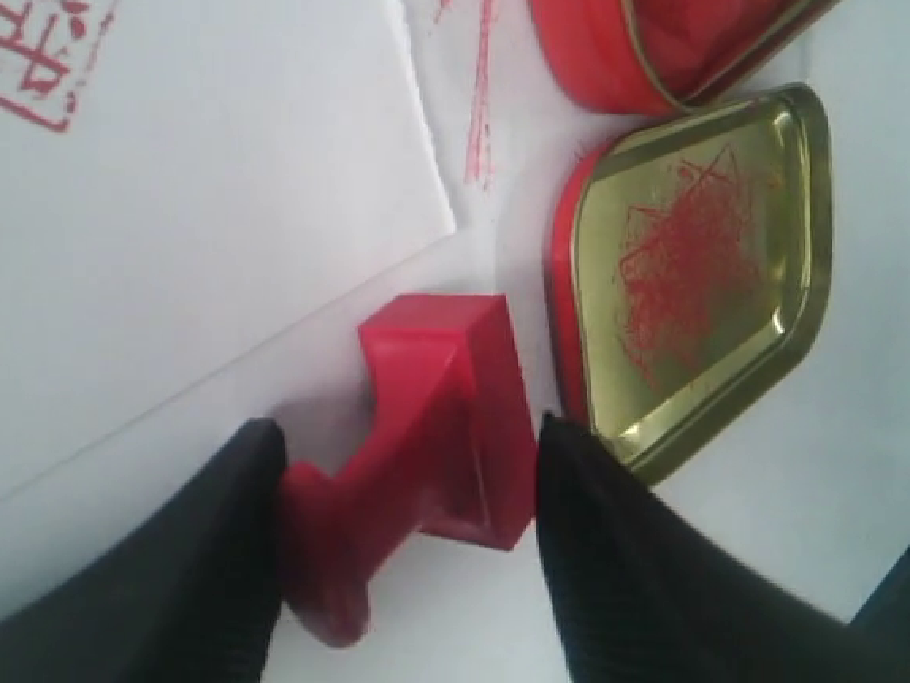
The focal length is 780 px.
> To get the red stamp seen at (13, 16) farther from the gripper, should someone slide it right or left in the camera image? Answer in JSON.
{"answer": "left"}
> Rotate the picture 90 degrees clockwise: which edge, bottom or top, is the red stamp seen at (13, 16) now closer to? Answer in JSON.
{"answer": "top"}
